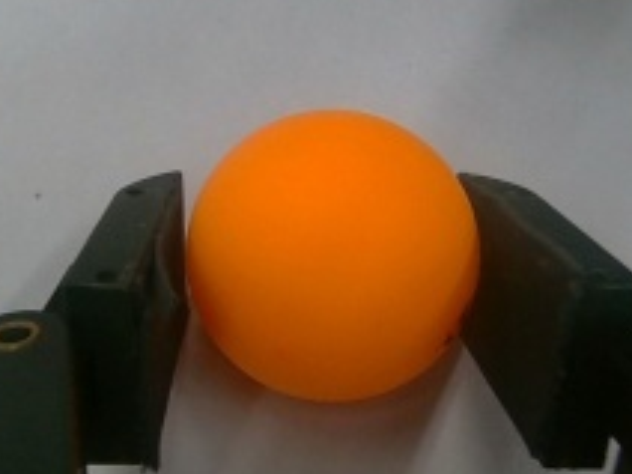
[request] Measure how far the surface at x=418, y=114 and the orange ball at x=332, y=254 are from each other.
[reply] 6.5 cm
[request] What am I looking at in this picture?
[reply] A smooth orange ball sits between two dark gripper jaws over a plain pale grey surface.
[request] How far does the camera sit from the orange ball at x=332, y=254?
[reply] 7.5 cm
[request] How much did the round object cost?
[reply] The photo can't tell me that.
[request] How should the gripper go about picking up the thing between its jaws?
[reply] Close both jaws gently and evenly around its middle so it doesn't get squashed or roll away.
